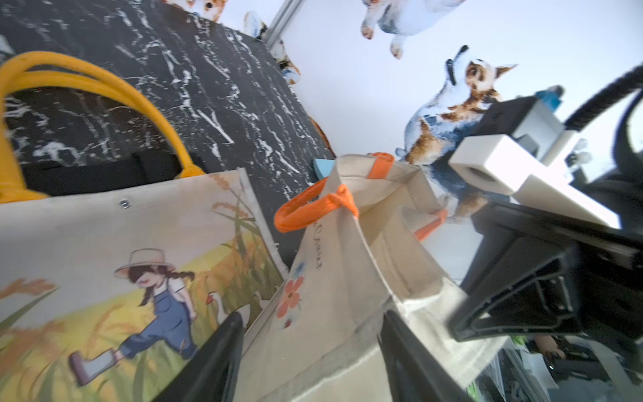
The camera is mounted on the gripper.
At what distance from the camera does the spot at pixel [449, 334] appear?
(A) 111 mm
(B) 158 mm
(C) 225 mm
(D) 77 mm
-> B
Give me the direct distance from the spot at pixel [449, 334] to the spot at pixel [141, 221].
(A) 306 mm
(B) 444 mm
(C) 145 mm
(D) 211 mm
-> A
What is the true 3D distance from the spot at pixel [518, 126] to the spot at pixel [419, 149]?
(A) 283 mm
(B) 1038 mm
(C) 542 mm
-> C
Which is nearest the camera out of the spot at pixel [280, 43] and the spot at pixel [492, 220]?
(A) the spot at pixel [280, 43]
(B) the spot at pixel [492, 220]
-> B
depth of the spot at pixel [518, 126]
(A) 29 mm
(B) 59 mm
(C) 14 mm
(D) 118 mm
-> D
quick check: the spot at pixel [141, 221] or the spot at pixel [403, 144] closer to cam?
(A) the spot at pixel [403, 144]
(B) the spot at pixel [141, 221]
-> B
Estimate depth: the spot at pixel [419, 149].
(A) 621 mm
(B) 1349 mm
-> A
